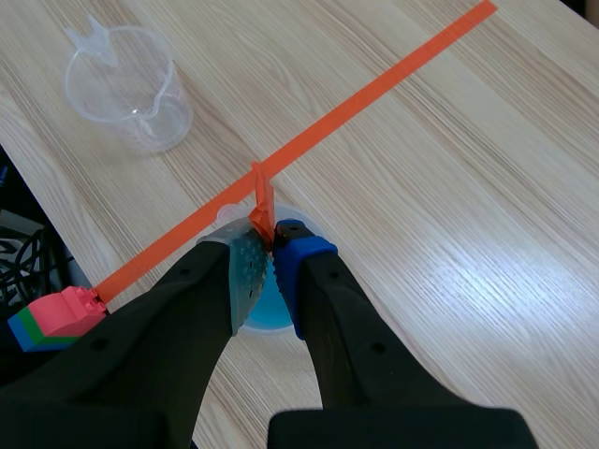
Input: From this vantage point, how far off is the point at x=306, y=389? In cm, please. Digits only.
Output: 31.9
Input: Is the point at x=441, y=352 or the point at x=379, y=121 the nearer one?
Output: point at x=441, y=352
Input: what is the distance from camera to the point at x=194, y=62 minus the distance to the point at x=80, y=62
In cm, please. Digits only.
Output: 9.5
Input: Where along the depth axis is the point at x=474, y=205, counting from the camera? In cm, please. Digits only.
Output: 36.2
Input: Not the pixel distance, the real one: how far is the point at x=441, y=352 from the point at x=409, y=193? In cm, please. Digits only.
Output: 15.2
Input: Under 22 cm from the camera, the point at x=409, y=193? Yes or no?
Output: no
